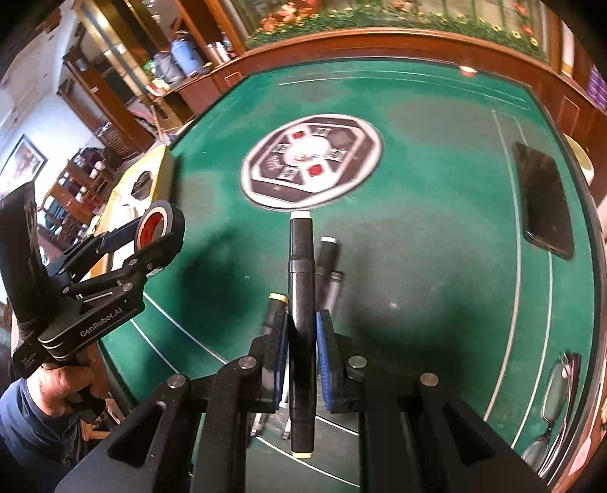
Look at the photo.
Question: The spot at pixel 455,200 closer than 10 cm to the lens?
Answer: nope

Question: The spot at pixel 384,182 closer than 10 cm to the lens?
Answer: nope

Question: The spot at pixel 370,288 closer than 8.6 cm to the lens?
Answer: nope

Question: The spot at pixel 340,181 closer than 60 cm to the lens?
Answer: yep

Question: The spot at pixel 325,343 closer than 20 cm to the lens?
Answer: yep

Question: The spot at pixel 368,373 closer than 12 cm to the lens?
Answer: yep

